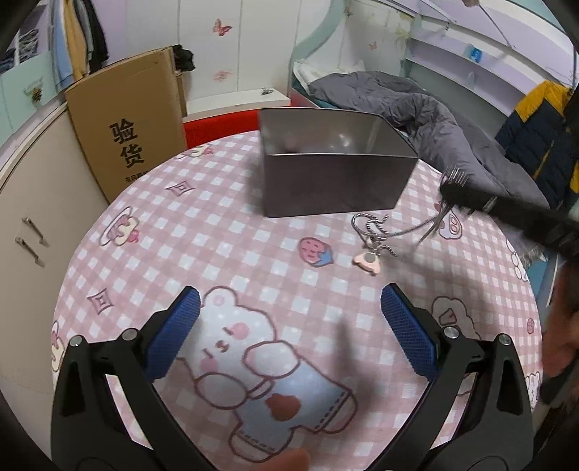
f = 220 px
* **d(the surface at column 220, row 244, the surface at column 295, row 301):** 79 mm
* **nearer the camera, the surface at column 220, row 244 or the surface at column 169, row 119:** The surface at column 220, row 244
* **larger camera distance the surface at column 295, row 301 or the surface at column 219, row 208:** The surface at column 219, row 208
